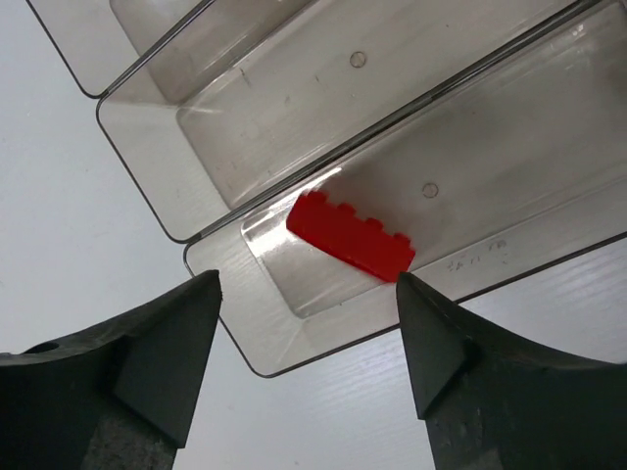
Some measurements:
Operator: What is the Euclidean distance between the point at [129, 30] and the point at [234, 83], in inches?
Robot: Approximately 3.0 inches.
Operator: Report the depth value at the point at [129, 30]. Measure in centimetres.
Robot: Approximately 23.0 centimetres.
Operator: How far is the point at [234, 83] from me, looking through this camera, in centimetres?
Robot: Approximately 22.1 centimetres.
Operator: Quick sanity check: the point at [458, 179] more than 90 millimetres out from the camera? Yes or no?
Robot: Yes.
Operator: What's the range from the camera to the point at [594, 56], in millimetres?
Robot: Approximately 173 millimetres.
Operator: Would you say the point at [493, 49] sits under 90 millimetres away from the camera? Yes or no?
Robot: No.
